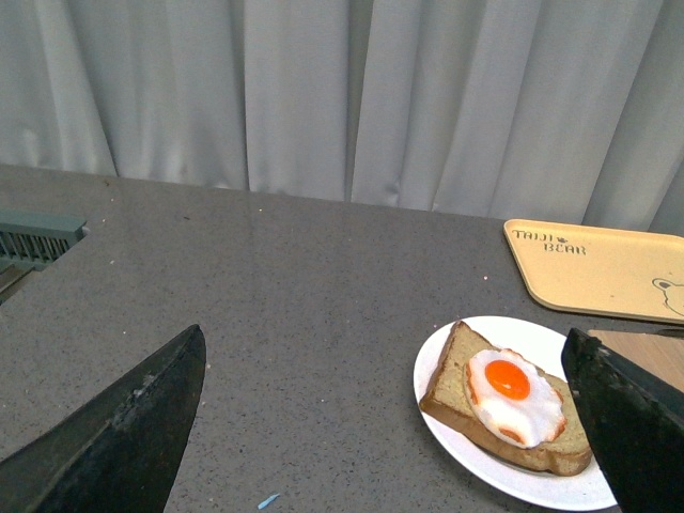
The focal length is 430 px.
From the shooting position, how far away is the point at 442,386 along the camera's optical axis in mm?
364

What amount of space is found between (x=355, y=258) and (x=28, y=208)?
535mm

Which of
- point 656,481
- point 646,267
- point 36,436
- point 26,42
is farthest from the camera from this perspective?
point 26,42

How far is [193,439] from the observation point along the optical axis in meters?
0.36

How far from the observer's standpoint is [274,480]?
13.01 inches

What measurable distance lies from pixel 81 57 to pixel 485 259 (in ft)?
2.33

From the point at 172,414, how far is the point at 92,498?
0.02 meters

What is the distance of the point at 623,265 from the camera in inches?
24.67

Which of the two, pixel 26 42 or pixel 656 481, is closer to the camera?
pixel 656 481

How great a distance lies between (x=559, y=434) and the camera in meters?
0.34

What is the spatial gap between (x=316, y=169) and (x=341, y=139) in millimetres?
70

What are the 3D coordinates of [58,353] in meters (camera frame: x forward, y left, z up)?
(0.429, 0.287, -0.091)

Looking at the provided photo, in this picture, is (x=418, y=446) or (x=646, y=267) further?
(x=646, y=267)

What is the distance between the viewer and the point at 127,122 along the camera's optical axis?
0.75 metres

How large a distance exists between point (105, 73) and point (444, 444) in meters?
0.75

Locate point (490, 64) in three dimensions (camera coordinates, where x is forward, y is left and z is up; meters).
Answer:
(0.592, -0.207, 0.277)

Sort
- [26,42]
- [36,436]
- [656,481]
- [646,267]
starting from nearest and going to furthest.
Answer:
[656,481]
[36,436]
[646,267]
[26,42]

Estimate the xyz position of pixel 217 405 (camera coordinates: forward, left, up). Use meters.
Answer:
(0.387, 0.113, -0.130)

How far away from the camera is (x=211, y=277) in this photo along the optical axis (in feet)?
1.81

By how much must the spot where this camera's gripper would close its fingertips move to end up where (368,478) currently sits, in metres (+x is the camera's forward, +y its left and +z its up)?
(0.235, -0.012, -0.149)

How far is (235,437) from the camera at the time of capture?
0.36 meters

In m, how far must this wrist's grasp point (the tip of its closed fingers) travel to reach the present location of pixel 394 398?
0.33

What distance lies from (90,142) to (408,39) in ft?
1.89

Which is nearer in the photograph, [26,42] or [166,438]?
[166,438]

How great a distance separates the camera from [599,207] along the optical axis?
0.71 meters

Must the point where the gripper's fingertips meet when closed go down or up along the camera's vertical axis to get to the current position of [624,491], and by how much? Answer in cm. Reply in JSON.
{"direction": "down", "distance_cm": 2.2}

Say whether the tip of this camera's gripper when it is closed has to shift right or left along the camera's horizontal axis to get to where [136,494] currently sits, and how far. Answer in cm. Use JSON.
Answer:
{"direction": "left", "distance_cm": 4.4}
